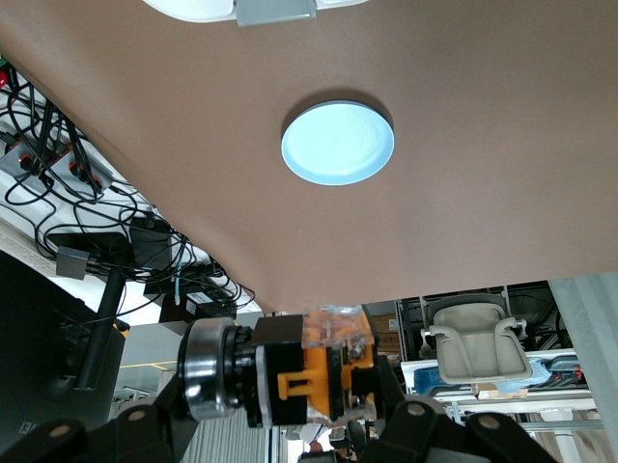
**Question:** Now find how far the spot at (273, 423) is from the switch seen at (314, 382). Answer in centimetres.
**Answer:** 1.9 cm.

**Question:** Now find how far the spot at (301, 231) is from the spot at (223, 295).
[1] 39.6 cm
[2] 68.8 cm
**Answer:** 1

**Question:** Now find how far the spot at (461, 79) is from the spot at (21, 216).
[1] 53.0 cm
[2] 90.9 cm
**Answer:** 2

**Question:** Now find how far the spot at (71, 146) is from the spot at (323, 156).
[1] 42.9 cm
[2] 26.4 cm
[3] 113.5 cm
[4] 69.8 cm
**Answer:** 1

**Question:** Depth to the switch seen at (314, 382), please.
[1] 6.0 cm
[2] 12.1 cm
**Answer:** 2

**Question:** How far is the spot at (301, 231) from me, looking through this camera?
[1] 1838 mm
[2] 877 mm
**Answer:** 2

